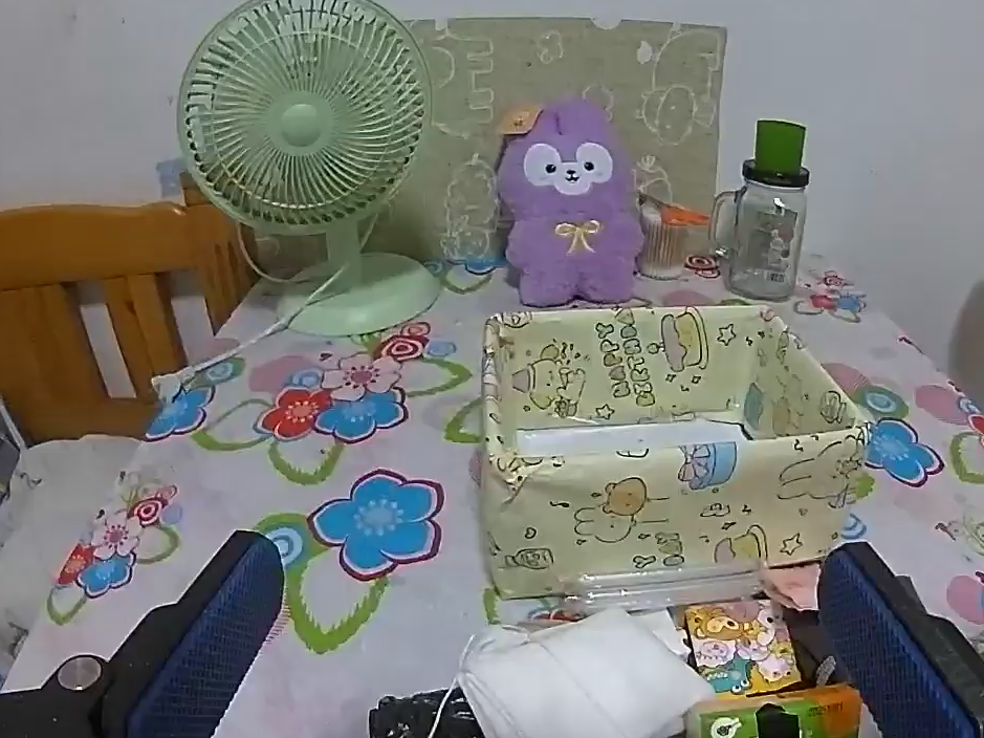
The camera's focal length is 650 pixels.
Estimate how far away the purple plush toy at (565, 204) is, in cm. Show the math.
Physical span: about 12.7 cm
Edge pixels: (512, 211), (634, 195)
Apparent span = sqrt((634 - 512)^2 + (211 - 195)^2) = 123 px
Distance from the camera = focal length * physical span / apparent span = 650 * 12.7 / 123 = 67.1 cm
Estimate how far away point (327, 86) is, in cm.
45.2
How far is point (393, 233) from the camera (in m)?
0.741
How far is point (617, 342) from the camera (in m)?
0.420
